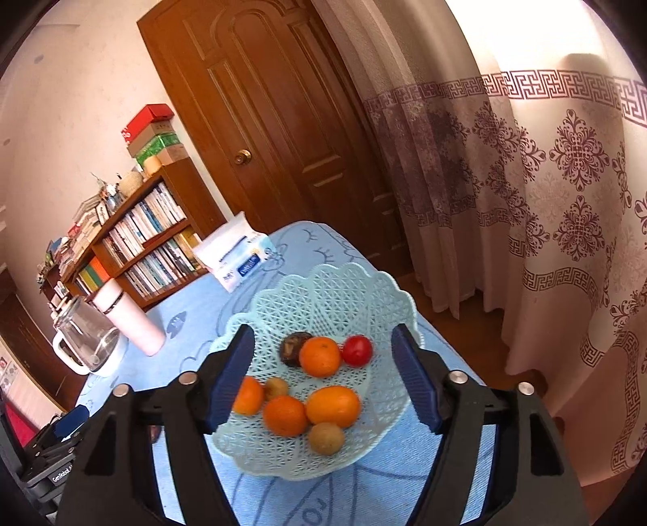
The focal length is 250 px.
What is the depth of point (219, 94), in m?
0.87
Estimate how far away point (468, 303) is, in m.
0.93
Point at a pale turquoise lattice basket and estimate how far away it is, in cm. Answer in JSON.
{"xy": [335, 304], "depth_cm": 26.9}
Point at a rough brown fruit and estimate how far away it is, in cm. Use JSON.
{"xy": [324, 437], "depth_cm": 13.7}
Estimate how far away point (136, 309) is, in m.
0.37
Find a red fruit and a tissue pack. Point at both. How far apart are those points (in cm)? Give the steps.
Red fruit: at (358, 347), depth ≈ 20.8 cm
Tissue pack: at (234, 251), depth ≈ 44.5 cm
Gap in the image plane ≈ 21.7 cm
Depth gap = 44.5 − 20.8 = 23.7 cm
Straight-line distance = √(gap in the image plane² + depth gap²) = √(21.7² + 23.7²) = 32.1 cm
